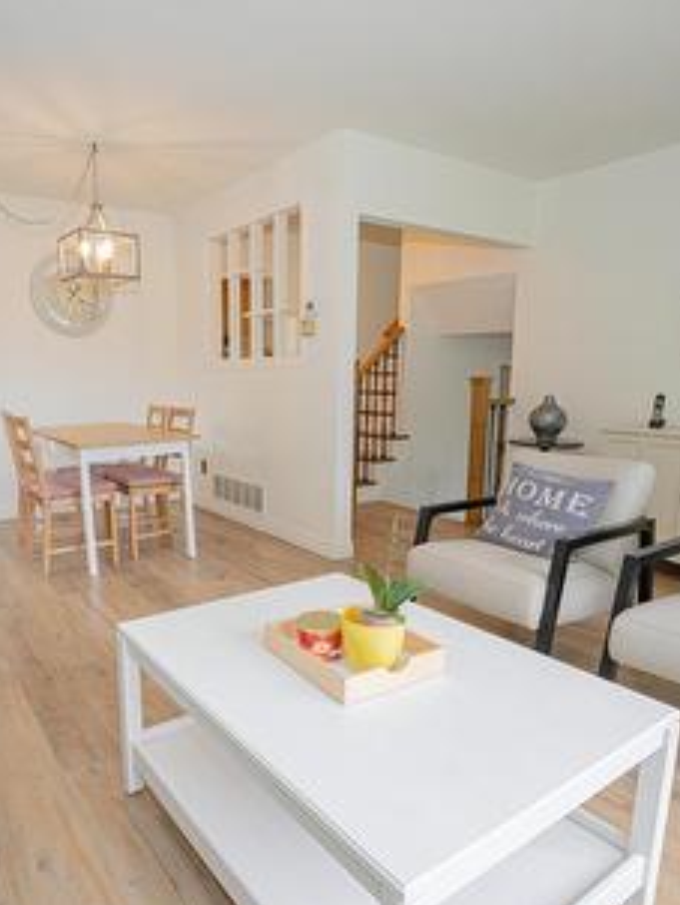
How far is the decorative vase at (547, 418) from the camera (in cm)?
381.2
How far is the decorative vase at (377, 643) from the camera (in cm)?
134.3
